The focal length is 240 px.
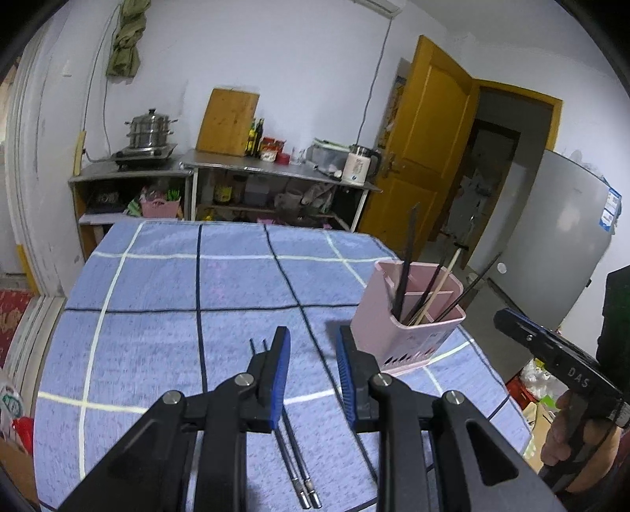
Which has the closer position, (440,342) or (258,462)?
(258,462)

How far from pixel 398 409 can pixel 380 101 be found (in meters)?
2.06

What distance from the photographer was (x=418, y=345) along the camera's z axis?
306 mm

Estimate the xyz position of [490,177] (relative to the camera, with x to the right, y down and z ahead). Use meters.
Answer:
(2.715, -1.413, 2.733)

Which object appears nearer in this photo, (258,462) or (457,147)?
(258,462)

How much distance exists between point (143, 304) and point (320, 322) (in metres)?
0.29

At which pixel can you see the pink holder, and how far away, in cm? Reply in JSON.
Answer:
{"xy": [407, 334], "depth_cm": 27.1}

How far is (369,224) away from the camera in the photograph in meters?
1.73

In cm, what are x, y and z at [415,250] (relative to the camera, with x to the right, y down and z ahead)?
(97.3, -19.0, 212.6)

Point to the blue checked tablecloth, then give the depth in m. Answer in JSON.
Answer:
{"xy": [165, 314], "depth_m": 0.309}

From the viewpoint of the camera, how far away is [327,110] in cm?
145.6

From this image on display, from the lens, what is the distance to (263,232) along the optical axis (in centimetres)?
58.7

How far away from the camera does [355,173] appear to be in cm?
134.3

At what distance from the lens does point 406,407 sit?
2.47 inches

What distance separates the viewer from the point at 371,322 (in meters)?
0.31

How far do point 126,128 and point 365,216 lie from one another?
179.1 cm

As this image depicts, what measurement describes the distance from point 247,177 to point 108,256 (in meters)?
1.25

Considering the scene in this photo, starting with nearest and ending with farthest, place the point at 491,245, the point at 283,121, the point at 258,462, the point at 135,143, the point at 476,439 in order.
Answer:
the point at 476,439 < the point at 258,462 < the point at 135,143 < the point at 283,121 < the point at 491,245

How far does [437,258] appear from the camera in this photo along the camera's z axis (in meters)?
2.77
